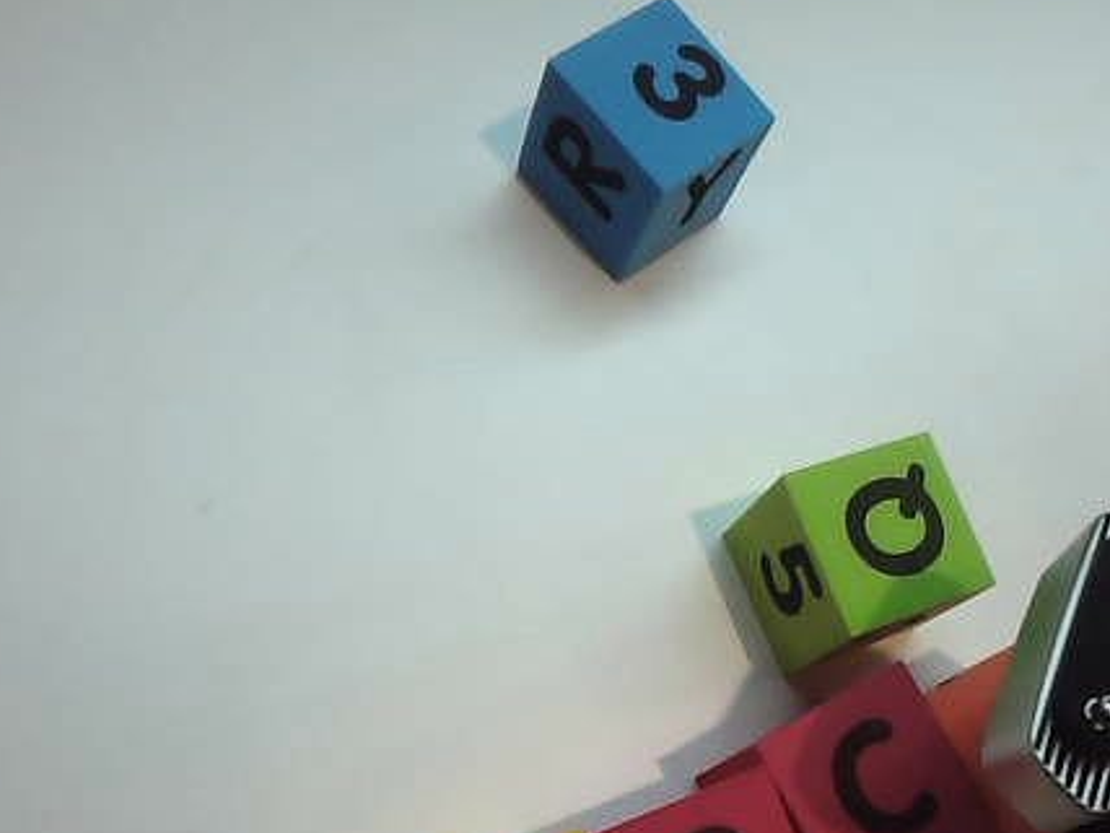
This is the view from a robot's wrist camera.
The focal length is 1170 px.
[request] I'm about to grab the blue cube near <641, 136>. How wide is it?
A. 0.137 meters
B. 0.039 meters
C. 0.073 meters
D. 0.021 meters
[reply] C
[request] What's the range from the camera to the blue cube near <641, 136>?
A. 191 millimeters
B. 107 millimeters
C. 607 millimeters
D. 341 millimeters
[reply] D
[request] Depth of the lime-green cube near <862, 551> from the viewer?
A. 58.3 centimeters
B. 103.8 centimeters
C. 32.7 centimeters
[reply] C
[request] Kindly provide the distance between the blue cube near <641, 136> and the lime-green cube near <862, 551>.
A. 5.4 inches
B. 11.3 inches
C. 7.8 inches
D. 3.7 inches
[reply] A
